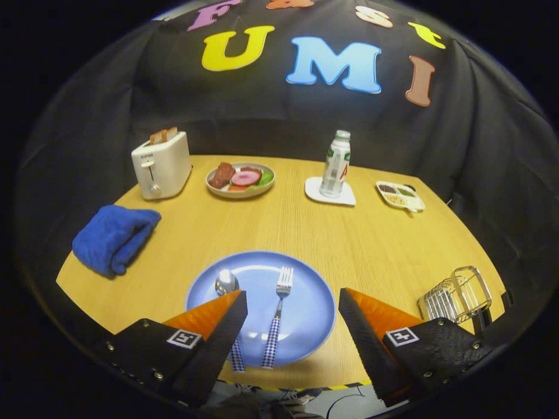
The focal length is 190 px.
range to the fork seen at (277, 317)	8.5 inches
estimated 3D distance, the small snack tray seen at (400, 195) to the spoon seen at (226, 283)	21.6 inches
range to the white toaster seen at (161, 164)	16.3 inches
